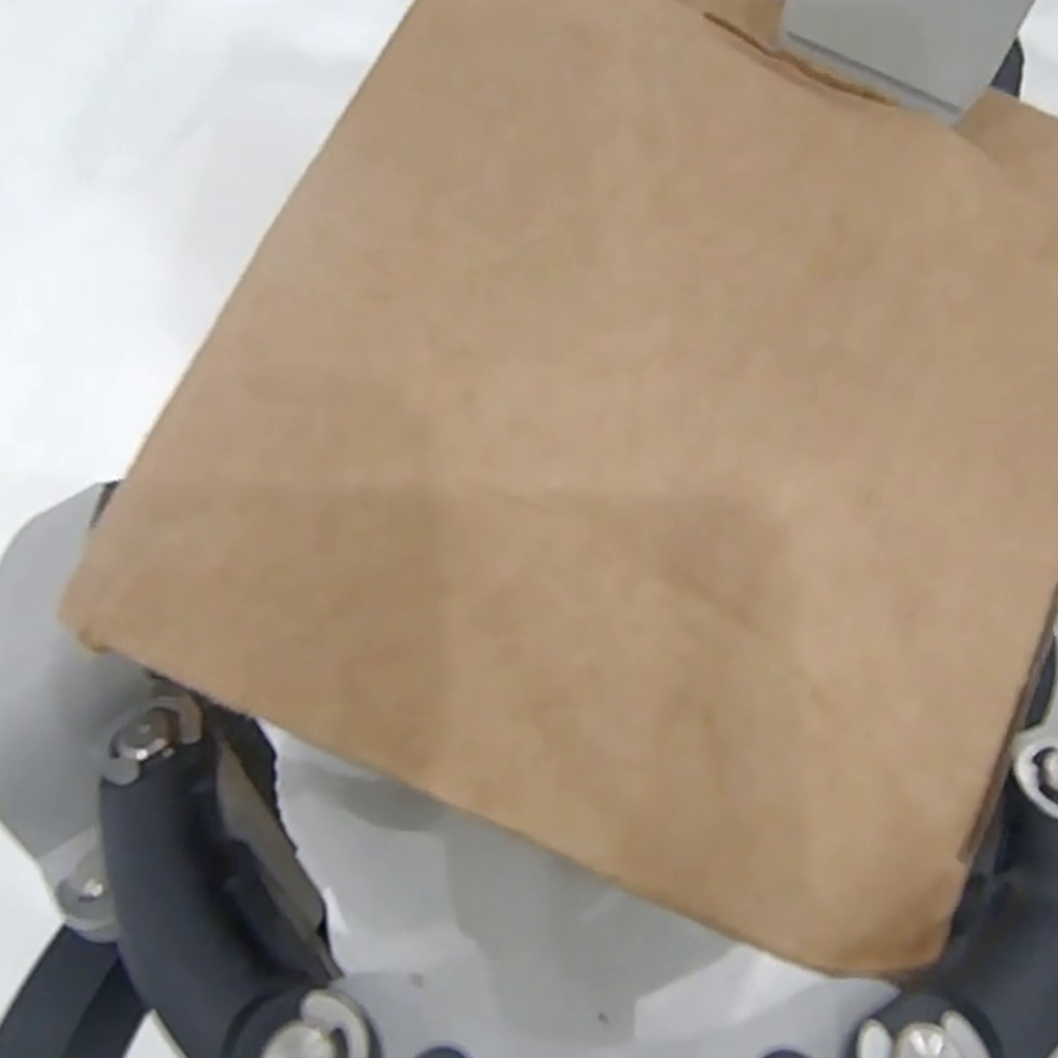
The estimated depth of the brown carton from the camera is 7.5 cm.
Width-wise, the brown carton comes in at 8.2 cm.
